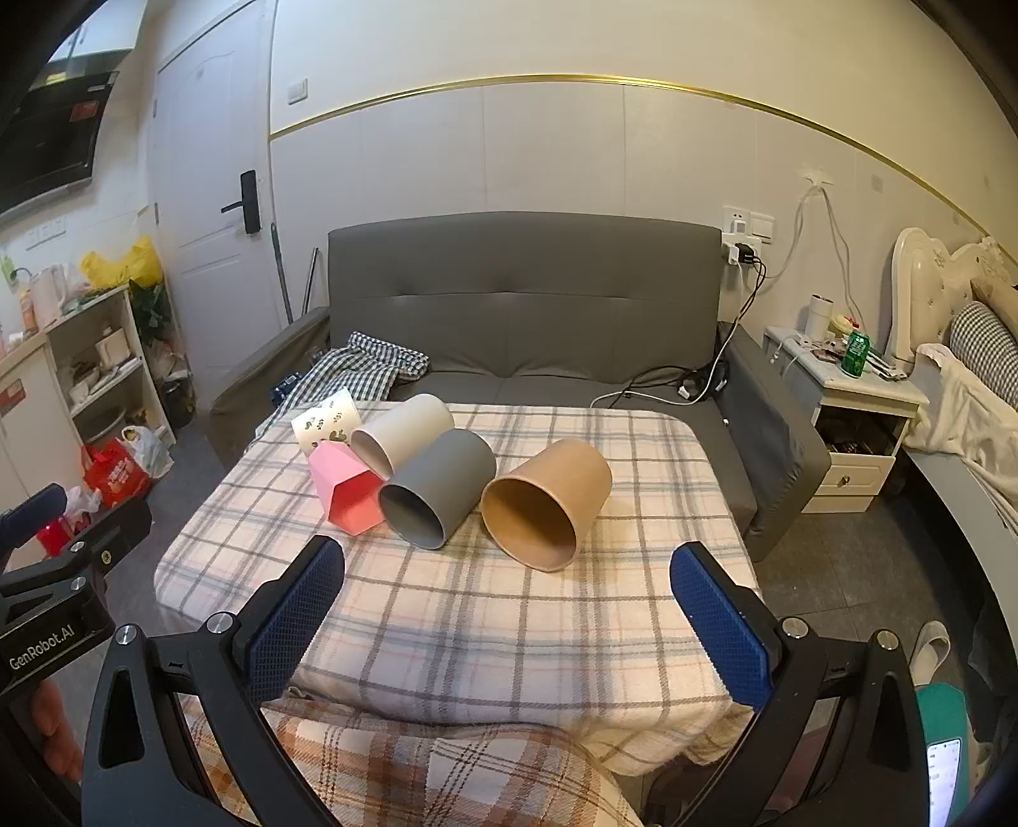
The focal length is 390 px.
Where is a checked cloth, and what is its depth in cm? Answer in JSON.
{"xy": [453, 635], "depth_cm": 25.4}
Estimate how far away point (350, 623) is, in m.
0.257
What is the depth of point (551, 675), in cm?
22.4
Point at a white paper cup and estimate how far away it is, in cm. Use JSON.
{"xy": [387, 440], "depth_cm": 36.0}
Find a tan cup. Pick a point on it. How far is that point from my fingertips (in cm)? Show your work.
Where the fingertips would meet: pixel (512, 535), depth ≈ 12.9 cm
Tan cup: pixel (539, 509), depth ≈ 35.5 cm
Forward = object depth - fingertip depth = 35.5 - 12.9 = 22.6 cm
Right of the fingertips ≈ 2.7 cm
Down from the fingertips ≈ 3.9 cm
Total distance = sqrt(forward^2 + right^2 + down^2) = sqrt(22.6^2 + 2.7^2 + 3.9^2) = 23.1 cm
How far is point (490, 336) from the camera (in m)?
1.054
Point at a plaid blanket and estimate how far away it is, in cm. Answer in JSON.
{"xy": [387, 753], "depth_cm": 15.5}
